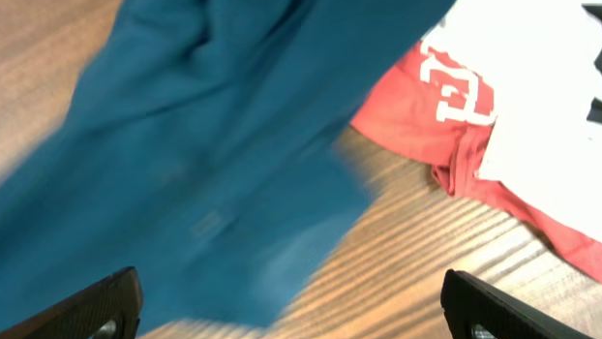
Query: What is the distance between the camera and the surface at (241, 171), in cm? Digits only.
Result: 28.2
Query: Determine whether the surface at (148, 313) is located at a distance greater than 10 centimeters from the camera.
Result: Yep
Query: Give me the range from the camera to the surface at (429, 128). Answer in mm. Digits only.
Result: 282
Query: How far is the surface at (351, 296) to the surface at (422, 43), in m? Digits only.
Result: 0.234
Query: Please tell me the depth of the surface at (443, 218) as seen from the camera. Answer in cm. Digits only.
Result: 29.0
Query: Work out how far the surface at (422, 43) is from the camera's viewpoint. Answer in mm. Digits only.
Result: 268
